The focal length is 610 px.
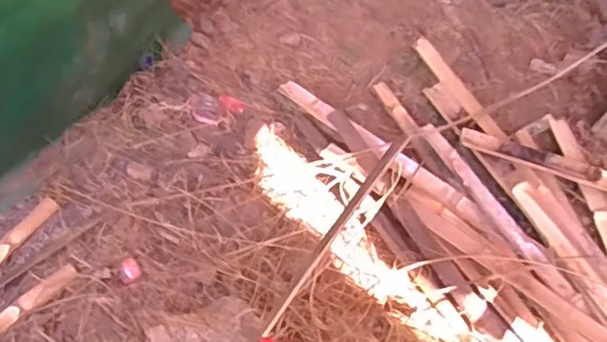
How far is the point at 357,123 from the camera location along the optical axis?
1072 millimetres

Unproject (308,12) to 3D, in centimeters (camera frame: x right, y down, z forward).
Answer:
(0.3, -30.6, 120.0)

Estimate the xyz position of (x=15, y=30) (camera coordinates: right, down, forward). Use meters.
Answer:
(-0.316, -0.154, 0.627)

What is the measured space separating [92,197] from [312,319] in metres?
0.38

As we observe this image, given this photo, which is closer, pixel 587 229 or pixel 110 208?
pixel 110 208

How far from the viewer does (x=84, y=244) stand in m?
0.87

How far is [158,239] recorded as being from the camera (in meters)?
0.91

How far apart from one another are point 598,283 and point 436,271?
218mm

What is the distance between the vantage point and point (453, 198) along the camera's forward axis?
3.199 ft

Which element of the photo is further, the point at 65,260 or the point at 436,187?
the point at 436,187

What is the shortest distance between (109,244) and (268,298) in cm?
25.3

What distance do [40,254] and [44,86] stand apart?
0.832 ft

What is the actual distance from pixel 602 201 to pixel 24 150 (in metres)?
0.88

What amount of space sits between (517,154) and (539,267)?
0.19 meters

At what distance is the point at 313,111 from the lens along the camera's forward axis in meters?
1.01

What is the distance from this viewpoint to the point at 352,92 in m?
1.10

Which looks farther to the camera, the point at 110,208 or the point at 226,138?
the point at 226,138

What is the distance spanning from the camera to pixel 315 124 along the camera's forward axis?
1036 mm

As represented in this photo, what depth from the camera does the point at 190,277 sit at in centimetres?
88.2

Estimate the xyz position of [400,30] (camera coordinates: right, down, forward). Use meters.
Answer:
(0.172, -0.263, 1.189)

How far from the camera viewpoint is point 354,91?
1106mm
